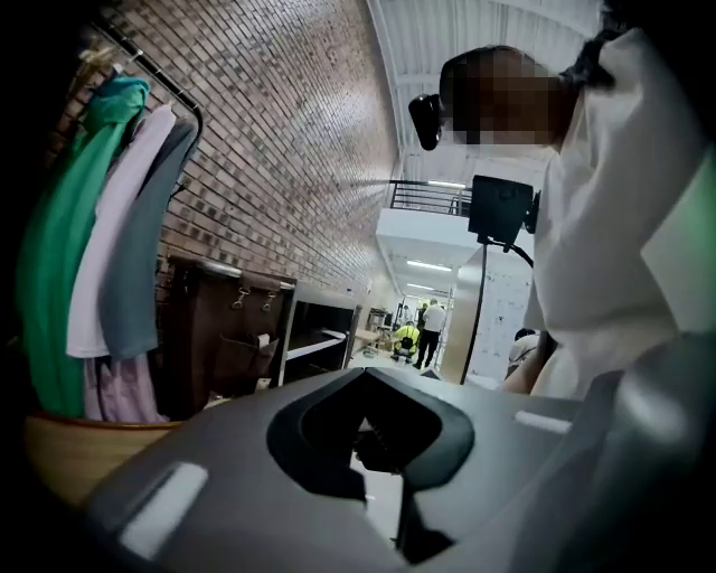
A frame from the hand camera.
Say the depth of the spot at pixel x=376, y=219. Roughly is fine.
Its depth is about 120 inches.
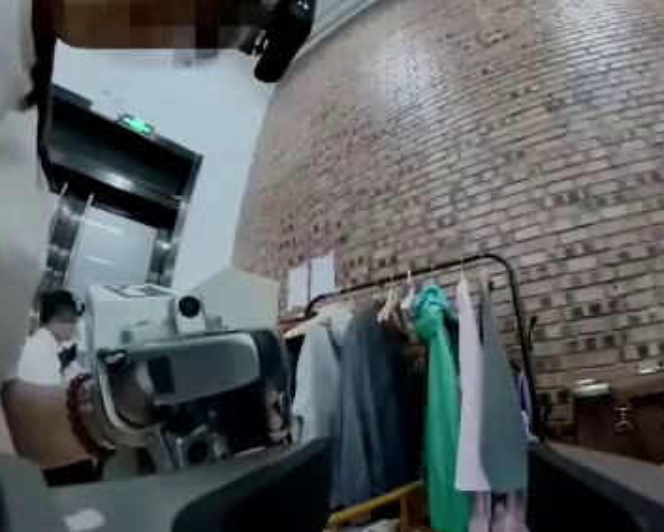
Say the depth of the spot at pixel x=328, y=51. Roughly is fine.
Its depth is about 121 inches.
